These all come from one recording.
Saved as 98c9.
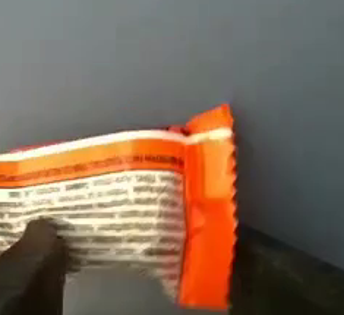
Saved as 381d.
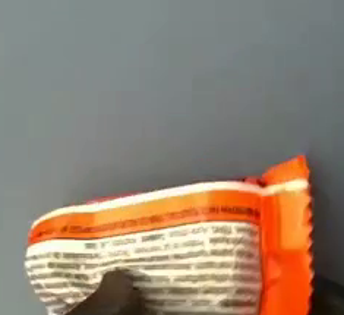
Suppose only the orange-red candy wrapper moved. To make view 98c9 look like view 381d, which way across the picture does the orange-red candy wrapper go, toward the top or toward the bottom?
Toward the bottom.
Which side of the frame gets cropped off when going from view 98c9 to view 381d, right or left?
Right.
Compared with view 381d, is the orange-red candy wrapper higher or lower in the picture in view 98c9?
Higher.
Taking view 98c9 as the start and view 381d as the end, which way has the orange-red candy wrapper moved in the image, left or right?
Right.
